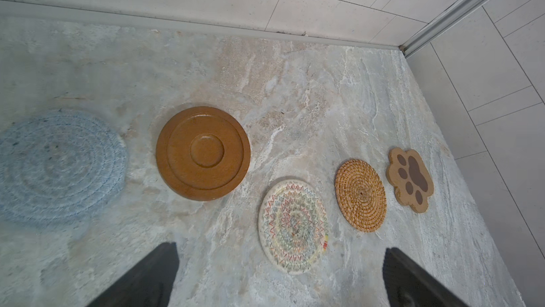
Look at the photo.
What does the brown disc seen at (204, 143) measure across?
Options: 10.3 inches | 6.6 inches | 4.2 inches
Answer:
4.2 inches
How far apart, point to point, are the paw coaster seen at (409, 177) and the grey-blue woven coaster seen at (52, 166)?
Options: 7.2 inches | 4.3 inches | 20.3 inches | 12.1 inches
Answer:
20.3 inches
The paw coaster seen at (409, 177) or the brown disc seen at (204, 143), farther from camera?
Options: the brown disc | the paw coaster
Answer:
the paw coaster
